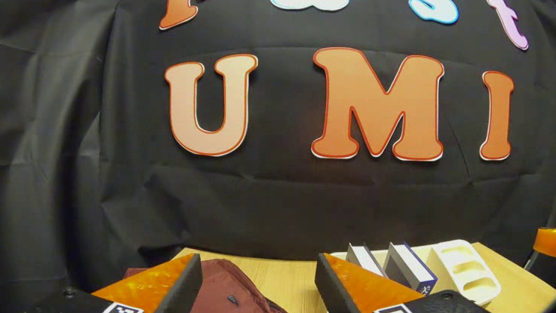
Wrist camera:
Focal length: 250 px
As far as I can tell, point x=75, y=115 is 533 millimeters from the camera.
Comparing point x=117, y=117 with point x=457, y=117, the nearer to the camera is point x=457, y=117.
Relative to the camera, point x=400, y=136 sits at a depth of 567 millimeters.
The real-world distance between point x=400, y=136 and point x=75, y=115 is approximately 929 millimeters.
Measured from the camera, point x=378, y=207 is 652 millimeters away.
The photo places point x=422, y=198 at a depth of 611 millimeters.
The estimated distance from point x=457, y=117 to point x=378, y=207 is 367 millimeters.
